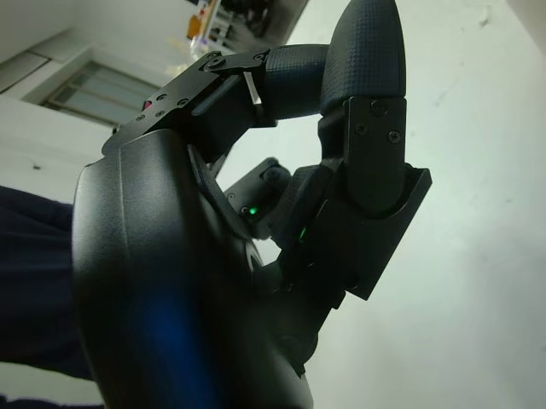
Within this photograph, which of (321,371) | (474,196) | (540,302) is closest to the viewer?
(540,302)

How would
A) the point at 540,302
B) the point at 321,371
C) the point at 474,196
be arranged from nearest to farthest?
1. the point at 540,302
2. the point at 474,196
3. the point at 321,371

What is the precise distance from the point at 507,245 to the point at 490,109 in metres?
0.10

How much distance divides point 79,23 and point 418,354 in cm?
509.3

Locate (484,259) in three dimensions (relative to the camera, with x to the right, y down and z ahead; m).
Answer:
(0.139, 0.039, 0.160)

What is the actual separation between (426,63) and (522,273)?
192mm

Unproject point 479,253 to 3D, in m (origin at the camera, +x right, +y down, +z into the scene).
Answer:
(0.138, 0.036, 0.163)

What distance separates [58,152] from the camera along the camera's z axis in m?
2.59

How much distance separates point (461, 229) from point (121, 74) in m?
4.84

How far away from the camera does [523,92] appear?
16.2 centimetres

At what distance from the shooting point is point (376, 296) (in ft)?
0.72

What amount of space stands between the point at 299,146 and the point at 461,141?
241mm

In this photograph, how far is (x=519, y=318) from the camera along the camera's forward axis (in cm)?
13.7

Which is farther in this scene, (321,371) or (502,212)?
(321,371)

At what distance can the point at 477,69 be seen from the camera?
19.2cm

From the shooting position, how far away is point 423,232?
0.20m

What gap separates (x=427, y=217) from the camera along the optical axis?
199mm

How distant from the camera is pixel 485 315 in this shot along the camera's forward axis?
0.15m

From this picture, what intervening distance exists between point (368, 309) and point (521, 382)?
10.8 cm

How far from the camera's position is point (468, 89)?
0.20 meters

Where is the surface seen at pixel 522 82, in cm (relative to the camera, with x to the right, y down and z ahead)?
(17.1, -7.7, 16.4)

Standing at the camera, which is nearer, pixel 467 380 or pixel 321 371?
pixel 467 380
